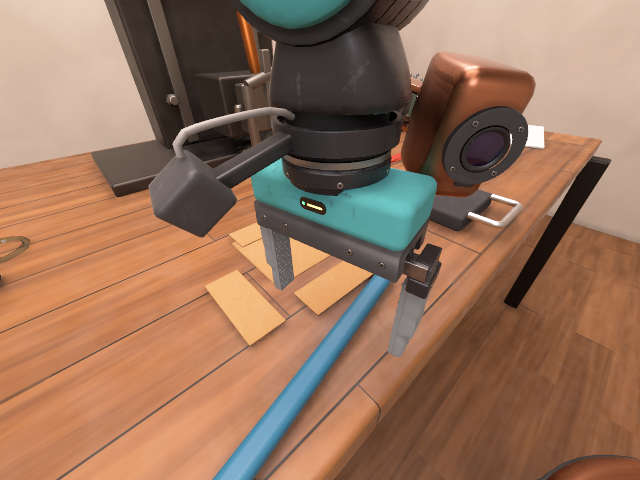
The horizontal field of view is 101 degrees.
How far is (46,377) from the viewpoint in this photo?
27.2 cm

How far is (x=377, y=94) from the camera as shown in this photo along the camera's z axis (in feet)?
0.346

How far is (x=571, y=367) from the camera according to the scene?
1.051 m

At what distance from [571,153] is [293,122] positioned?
1.033 meters

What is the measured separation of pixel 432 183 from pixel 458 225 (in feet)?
1.196

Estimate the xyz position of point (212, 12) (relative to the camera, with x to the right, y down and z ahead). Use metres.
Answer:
(-0.298, -0.632, 0.730)

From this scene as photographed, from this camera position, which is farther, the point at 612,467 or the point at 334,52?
the point at 612,467

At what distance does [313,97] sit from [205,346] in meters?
0.289

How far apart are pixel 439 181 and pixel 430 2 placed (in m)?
2.653

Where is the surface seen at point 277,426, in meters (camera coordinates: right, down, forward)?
(-0.035, 0.155, 0.218)

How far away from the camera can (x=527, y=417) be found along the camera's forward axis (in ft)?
2.996

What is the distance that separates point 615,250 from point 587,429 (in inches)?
52.33

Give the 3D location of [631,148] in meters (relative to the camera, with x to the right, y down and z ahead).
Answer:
(1.834, -0.539, 1.548)

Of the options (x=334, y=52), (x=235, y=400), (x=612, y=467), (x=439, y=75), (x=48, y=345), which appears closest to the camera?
(x=334, y=52)

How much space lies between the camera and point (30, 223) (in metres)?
0.522

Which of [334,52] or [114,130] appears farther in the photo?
[114,130]

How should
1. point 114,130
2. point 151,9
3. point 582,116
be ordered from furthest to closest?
point 582,116 > point 114,130 > point 151,9

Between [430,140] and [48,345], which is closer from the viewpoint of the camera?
[430,140]

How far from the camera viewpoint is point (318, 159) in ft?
0.421

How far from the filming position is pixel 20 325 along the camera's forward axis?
0.325 meters

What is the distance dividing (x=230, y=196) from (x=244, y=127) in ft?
2.136

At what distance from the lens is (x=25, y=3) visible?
43.93 inches

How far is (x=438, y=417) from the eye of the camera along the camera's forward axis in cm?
91.9
